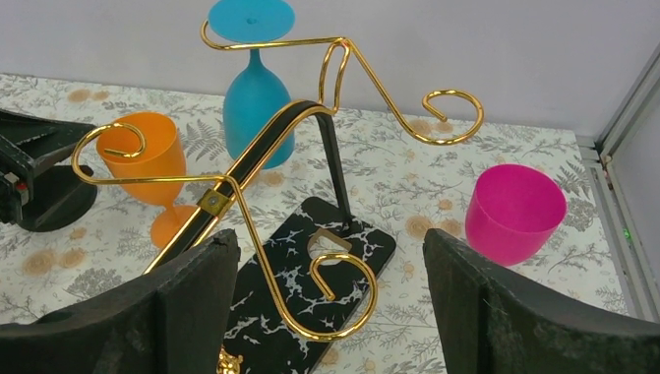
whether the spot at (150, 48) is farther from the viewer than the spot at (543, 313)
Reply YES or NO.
YES.
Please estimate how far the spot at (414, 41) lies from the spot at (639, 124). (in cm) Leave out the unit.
36.0
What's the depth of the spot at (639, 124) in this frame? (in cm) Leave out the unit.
62.7
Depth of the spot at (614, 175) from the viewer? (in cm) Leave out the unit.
66.2
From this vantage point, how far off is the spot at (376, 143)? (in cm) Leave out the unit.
68.1
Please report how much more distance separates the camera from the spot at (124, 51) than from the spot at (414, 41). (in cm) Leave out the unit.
10.0
